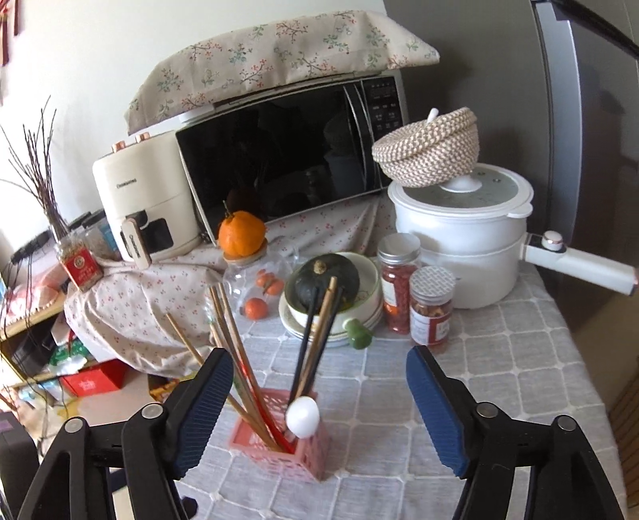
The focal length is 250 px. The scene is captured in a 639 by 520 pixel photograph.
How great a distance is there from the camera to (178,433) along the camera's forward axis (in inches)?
2.47

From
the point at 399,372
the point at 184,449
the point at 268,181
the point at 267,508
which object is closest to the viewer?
the point at 184,449

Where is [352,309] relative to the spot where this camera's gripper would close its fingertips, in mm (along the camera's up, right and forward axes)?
(-20, 42, 270)

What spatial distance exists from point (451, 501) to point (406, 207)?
37.8 centimetres

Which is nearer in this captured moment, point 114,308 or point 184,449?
point 184,449

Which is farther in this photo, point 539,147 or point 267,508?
point 539,147

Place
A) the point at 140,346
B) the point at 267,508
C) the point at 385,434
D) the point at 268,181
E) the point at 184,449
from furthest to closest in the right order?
the point at 140,346 > the point at 268,181 > the point at 385,434 > the point at 267,508 > the point at 184,449

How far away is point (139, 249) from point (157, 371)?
1.072ft

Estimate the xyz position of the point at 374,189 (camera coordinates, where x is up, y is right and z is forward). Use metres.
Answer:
(0.172, 0.118, 0.615)

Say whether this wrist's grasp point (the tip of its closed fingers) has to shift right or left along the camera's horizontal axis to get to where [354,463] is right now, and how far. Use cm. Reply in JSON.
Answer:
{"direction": "right", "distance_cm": 3.9}

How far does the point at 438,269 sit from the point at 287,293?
231 millimetres

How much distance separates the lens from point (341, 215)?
669 mm

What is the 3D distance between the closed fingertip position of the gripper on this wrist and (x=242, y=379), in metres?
0.17

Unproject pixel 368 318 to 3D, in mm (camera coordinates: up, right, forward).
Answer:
(-73, 70, 418)

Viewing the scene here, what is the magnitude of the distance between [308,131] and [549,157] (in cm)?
47.3

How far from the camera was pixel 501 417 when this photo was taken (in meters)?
0.07

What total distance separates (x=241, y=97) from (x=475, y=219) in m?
0.45

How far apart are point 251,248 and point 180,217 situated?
0.886 ft

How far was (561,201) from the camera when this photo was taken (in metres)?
0.40

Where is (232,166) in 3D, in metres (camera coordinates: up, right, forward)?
(0.196, -0.169, 0.520)

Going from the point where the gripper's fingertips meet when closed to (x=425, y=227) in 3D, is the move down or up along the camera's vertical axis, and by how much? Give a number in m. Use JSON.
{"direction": "up", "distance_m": 0.092}

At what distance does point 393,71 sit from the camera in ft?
1.65

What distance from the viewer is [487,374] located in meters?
0.33

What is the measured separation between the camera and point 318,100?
49.2cm

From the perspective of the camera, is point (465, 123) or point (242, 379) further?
point (465, 123)

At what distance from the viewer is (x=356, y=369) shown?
0.40 meters

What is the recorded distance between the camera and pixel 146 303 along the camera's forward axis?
592mm
